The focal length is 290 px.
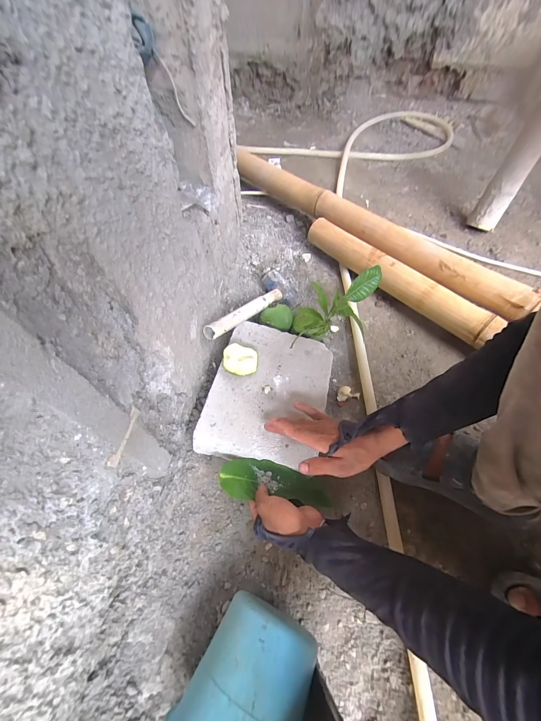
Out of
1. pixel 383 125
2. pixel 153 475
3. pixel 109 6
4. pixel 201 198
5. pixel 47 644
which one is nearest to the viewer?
pixel 109 6

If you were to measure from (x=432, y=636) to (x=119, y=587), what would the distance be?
0.36 meters

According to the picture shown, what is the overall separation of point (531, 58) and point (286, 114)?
0.94m

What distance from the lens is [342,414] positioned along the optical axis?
1.851 feet

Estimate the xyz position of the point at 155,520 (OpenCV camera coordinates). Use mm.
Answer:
(-169, 235, 429)

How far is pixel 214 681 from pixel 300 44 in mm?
1803

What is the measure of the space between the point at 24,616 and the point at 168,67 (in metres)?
0.63

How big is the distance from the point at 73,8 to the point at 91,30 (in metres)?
0.02

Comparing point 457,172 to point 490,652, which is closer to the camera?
point 490,652

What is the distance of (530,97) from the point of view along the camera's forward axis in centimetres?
117.5

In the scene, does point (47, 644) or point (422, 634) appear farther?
point (47, 644)

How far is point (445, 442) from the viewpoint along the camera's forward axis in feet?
1.44

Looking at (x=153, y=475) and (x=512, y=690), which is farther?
(x=153, y=475)

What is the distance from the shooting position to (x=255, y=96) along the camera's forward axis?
131.2cm

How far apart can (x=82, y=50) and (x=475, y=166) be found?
138.9 centimetres

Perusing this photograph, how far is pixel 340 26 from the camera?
1141mm

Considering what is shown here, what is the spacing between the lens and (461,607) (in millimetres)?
244

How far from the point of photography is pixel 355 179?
3.312ft

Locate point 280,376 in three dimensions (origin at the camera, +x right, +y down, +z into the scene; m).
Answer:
(0.018, 0.029, 0.524)

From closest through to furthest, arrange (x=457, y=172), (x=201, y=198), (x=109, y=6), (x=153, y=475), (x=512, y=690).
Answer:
(x=512, y=690) < (x=109, y=6) < (x=153, y=475) < (x=201, y=198) < (x=457, y=172)

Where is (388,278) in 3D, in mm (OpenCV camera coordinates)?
(268, -187, 664)

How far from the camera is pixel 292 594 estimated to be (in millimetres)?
436

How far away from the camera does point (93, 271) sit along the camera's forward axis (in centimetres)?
25.1
